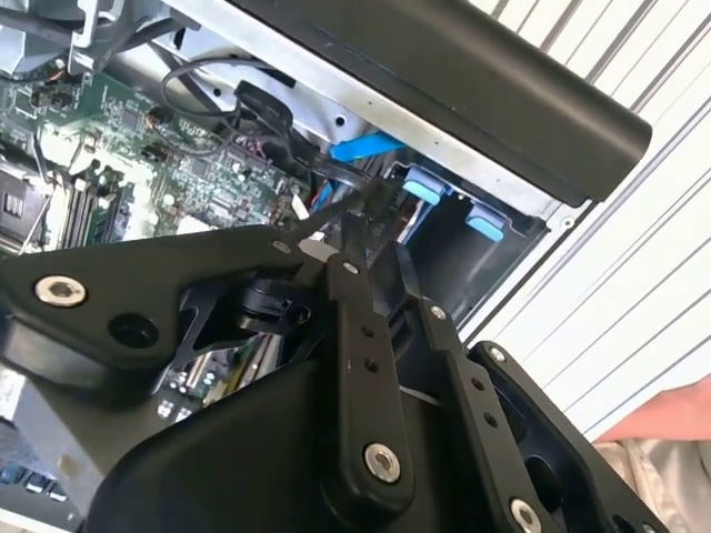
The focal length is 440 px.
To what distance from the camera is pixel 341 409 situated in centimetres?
7.1

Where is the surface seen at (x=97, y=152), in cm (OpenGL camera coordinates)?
(-20.0, 8.7, -33.9)

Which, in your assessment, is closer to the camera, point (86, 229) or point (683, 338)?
point (86, 229)

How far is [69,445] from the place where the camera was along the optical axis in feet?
0.204

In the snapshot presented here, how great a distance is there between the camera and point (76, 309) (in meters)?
0.066

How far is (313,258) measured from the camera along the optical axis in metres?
0.122

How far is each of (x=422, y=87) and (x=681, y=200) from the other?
0.905 ft

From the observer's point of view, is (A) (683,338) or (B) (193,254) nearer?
(B) (193,254)

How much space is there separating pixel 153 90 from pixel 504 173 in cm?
27.3

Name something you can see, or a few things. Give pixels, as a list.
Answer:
- thin black wire [338, 176]

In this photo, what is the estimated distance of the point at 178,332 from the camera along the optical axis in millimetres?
74

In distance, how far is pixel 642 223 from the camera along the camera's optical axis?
0.334 meters

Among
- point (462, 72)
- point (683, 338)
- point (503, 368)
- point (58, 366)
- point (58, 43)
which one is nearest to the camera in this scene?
point (58, 366)

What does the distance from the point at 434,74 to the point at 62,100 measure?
301 millimetres

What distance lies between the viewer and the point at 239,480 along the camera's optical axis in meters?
0.061

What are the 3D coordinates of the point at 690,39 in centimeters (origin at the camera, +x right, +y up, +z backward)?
(21.0, 14.1, -27.2)

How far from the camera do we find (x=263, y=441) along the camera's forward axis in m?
0.068

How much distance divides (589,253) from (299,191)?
23.6cm
